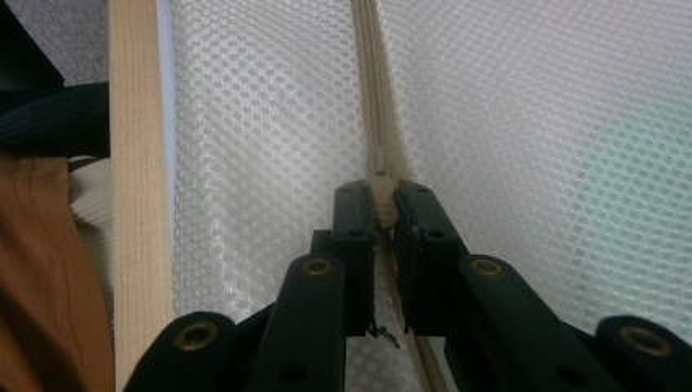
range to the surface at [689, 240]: 12.1 cm
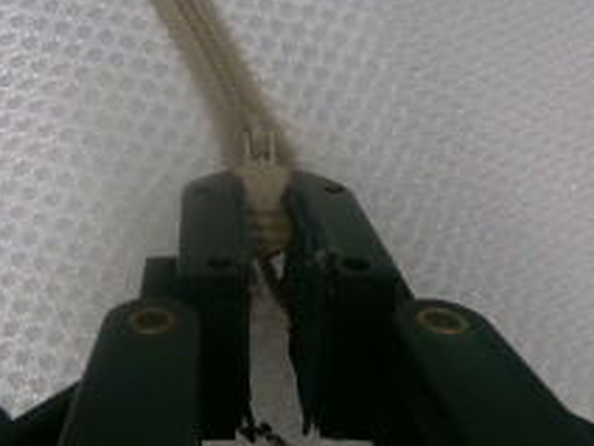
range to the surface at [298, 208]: 9.5 cm
